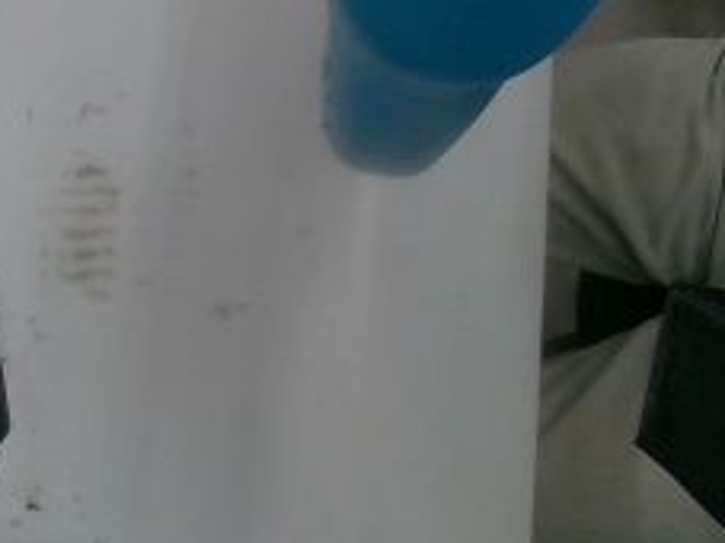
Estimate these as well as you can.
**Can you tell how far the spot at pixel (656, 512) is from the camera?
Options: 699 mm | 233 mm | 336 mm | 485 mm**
485 mm

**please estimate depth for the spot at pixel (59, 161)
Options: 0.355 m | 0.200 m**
0.355 m

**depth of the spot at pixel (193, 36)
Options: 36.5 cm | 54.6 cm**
36.5 cm

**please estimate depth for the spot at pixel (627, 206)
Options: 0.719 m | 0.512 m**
0.512 m

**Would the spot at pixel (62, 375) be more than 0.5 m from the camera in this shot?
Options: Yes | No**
No

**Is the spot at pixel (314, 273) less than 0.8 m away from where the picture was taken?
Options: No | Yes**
Yes

